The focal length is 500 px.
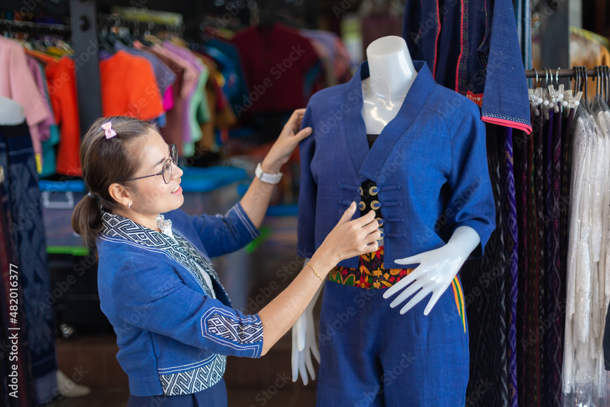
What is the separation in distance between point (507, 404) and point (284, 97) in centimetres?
312

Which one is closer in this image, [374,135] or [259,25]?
[374,135]

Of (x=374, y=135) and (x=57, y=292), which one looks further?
(x=57, y=292)

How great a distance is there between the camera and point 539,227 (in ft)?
5.42

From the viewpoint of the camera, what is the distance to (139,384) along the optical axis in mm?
1332

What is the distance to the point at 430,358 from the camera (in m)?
1.32

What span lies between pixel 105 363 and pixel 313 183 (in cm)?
184

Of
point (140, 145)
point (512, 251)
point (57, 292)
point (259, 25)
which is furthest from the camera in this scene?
point (259, 25)

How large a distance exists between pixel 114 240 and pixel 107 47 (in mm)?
2062

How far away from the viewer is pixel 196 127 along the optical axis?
340 centimetres

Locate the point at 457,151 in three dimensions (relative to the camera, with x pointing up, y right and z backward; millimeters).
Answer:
(144, 417, -1380)

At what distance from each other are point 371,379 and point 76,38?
7.59 feet

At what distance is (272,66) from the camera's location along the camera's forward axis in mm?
4164

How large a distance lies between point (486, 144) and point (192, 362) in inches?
44.8

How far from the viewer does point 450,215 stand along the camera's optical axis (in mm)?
1431

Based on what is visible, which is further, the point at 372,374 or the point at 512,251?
the point at 512,251

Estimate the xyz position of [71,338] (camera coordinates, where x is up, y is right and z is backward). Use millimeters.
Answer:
(-767, -1322, -2850)

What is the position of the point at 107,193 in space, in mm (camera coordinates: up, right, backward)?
(26, -524, -1335)

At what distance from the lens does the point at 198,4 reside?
389 centimetres

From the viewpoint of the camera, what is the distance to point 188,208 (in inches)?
116

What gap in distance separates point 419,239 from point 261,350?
501 mm

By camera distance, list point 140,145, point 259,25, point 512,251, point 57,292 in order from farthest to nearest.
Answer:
point 259,25
point 57,292
point 512,251
point 140,145

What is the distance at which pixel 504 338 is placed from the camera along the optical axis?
1647mm
